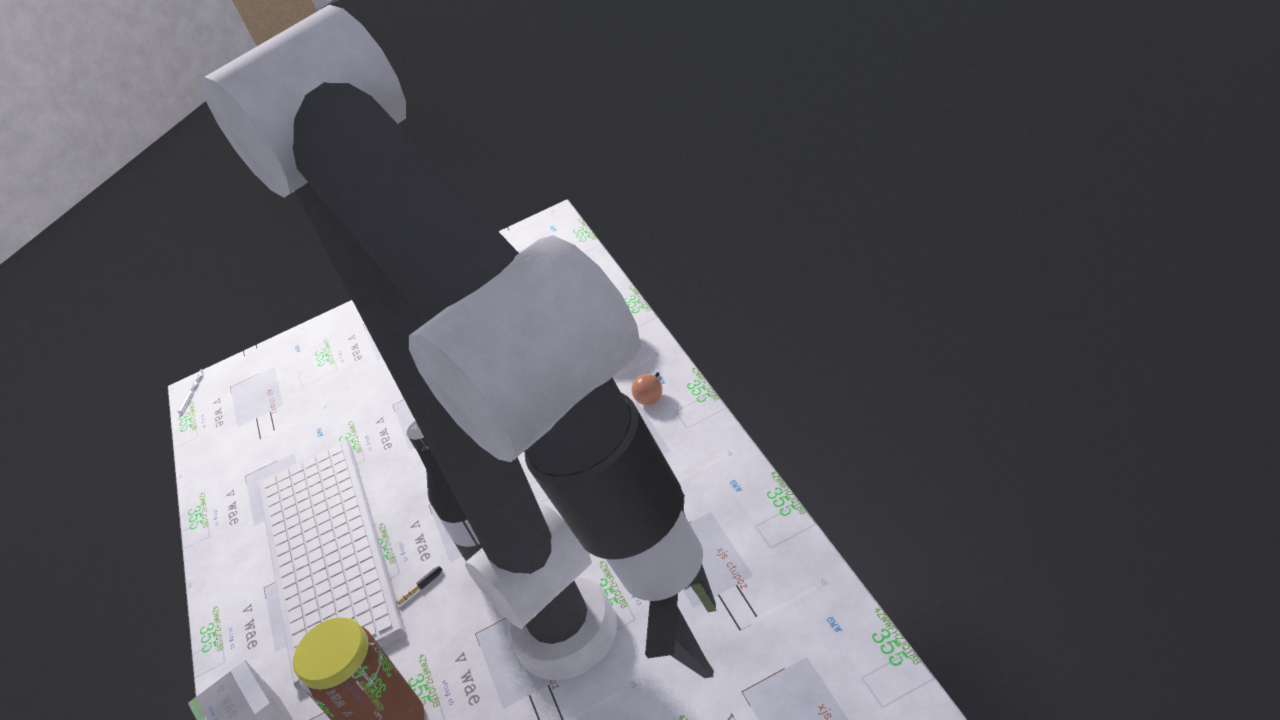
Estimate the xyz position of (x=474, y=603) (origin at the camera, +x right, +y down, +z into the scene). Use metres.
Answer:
(-0.186, 0.274, 1.224)

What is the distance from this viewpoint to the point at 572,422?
587mm

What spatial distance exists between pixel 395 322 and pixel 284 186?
0.15 metres

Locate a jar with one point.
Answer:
(352, 674)

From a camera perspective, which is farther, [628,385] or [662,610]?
[628,385]

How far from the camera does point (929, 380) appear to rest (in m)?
2.52

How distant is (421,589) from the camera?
1.26 meters

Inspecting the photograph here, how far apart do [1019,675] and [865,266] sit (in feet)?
4.07

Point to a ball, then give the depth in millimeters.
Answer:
[646, 389], 1358 millimeters

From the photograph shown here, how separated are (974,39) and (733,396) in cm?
170.7

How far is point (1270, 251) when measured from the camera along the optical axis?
99.59 inches

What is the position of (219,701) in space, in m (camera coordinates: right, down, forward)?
(-0.431, 0.350, 1.116)

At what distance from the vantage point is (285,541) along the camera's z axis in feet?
4.45

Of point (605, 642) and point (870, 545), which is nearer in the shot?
point (605, 642)

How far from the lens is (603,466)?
0.61m

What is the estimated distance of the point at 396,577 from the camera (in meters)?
1.28

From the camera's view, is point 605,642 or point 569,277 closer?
point 569,277

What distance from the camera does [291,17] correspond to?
4.19 metres

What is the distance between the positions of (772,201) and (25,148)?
304.6cm
